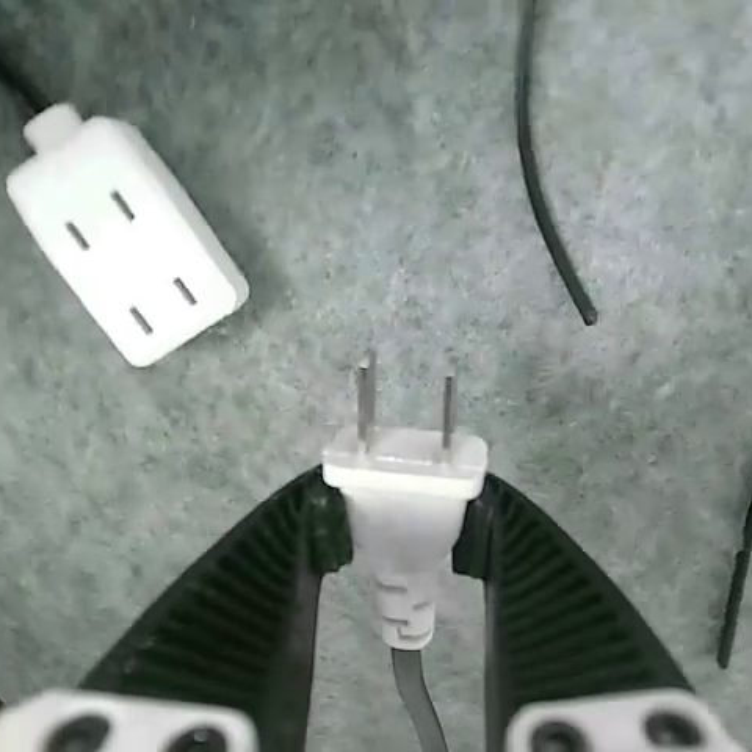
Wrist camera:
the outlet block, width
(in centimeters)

3.3 cm

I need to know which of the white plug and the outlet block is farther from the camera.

the outlet block

